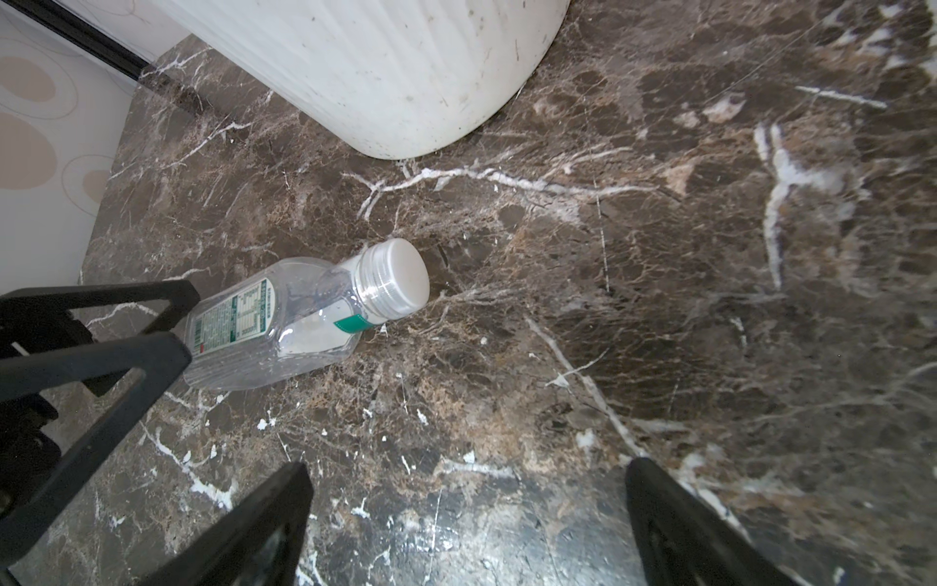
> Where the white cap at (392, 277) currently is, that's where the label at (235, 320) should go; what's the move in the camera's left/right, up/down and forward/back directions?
Right by 9.8 cm, then up by 2.3 cm, then back by 2.5 cm
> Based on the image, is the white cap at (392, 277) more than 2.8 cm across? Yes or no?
Yes
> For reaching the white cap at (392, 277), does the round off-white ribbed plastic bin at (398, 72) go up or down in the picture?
Down
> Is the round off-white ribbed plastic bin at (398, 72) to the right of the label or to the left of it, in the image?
Right
